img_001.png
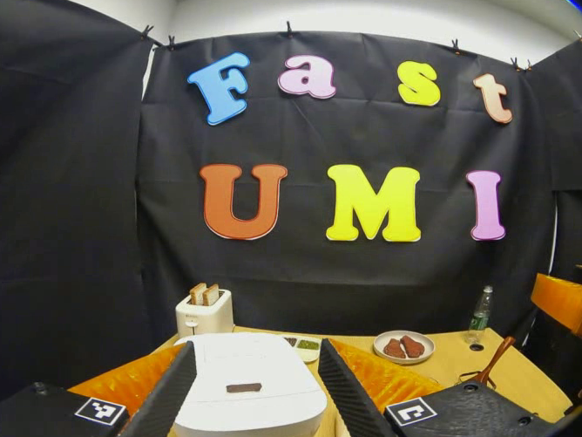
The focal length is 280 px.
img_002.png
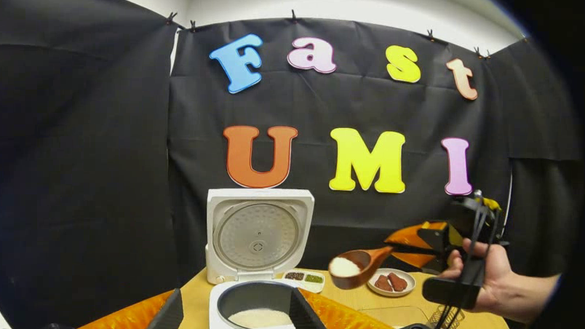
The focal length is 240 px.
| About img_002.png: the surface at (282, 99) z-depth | 0.956 metres. |
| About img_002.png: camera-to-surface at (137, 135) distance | 0.744 metres. |
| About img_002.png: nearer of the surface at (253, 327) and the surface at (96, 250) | The surface at (253, 327). |
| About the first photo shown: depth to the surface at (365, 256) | 0.904 metres. |
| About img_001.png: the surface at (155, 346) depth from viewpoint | 0.934 metres. |
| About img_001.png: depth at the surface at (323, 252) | 0.916 metres. |
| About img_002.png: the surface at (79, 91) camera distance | 0.482 metres. |
